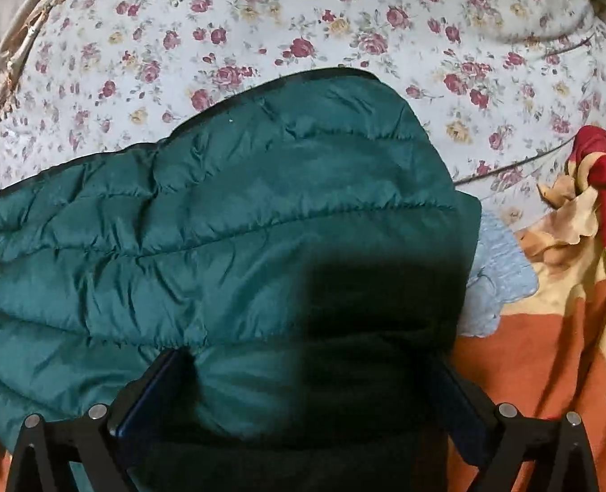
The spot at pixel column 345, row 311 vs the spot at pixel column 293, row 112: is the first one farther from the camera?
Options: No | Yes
No

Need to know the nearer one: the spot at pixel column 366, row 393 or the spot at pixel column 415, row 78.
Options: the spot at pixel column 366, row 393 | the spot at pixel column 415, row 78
the spot at pixel column 366, row 393

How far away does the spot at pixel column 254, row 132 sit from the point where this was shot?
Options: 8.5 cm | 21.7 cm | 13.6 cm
13.6 cm

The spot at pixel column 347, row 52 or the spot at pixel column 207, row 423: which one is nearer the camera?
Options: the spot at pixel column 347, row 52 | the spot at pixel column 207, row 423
the spot at pixel column 207, row 423

